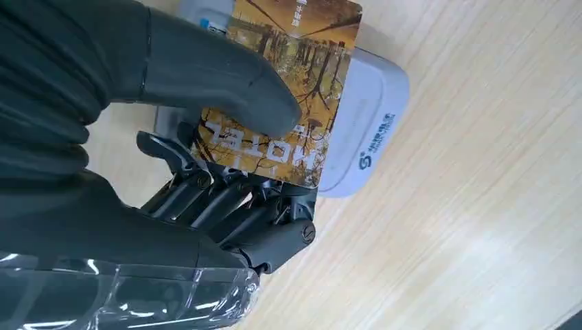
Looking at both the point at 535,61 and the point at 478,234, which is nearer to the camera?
the point at 535,61

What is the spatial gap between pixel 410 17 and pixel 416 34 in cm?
1.0

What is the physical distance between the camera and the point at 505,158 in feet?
0.713

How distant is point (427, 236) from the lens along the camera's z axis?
0.244m

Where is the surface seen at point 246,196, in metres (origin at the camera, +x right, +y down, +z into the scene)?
(-0.020, 0.013, 0.134)

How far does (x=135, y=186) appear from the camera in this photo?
0.189m

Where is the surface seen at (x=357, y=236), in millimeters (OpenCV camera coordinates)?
(52, 54, 233)

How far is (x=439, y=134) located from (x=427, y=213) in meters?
0.067

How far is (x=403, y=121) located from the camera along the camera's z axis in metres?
0.190

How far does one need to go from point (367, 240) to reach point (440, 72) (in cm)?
13.3

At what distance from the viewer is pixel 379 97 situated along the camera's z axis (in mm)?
150

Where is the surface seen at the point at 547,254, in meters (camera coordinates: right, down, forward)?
(0.244, 0.082, 0.280)

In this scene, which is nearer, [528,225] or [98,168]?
[98,168]

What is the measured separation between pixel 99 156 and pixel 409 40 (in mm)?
193

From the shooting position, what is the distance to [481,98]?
19.1cm

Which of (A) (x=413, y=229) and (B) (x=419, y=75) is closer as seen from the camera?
(B) (x=419, y=75)

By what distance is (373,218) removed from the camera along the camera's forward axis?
226mm

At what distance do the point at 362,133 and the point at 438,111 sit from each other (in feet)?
0.223

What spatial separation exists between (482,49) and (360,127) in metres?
0.094

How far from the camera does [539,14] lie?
17.1 centimetres

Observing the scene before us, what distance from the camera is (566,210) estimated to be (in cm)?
25.4
